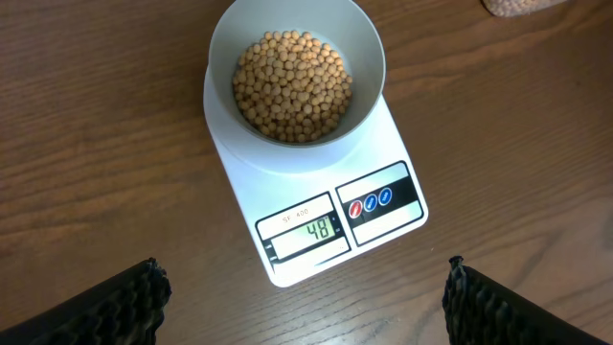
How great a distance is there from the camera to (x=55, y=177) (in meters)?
0.262

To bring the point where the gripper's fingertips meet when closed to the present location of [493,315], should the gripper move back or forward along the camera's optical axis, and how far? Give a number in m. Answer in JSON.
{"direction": "back", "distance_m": 0.018}

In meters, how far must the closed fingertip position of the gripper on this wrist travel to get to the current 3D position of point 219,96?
0.148

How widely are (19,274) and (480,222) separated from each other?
1.333ft

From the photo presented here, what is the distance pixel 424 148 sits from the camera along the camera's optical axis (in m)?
0.302

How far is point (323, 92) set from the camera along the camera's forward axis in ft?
0.804

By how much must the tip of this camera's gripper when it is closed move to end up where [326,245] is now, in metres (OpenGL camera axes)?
(0.015, -0.028, -0.169)

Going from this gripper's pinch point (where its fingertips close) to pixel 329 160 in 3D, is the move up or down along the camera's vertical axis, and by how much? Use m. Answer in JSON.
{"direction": "up", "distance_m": 0.044}

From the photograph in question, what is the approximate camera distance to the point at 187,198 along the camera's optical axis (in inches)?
10.72

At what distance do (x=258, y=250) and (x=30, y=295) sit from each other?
189mm

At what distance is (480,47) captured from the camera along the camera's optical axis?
1.050ft

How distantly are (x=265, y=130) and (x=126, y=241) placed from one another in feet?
0.510

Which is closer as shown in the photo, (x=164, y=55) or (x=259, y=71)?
(x=259, y=71)

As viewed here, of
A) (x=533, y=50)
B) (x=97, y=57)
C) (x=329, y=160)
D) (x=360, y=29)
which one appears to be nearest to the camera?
(x=360, y=29)

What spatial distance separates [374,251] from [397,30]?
0.219 metres

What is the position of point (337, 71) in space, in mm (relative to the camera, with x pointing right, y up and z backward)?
(23, 82, -251)

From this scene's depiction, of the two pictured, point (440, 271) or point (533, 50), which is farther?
point (533, 50)

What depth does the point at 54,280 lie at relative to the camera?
25.4cm

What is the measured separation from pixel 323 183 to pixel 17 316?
10.57 inches

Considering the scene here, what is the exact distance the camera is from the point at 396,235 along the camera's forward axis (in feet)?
0.899

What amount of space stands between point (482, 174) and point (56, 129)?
0.394 m

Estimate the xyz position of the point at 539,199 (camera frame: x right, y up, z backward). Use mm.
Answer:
(231, -27, -309)

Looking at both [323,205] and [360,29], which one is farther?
[323,205]

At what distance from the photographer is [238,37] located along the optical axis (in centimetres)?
22.8

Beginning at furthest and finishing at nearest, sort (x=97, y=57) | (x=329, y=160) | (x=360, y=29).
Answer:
(x=97, y=57) → (x=329, y=160) → (x=360, y=29)

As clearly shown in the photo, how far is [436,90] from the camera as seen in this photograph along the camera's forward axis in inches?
12.17

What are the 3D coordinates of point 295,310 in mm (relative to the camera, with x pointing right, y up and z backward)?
(-12, -120, -272)
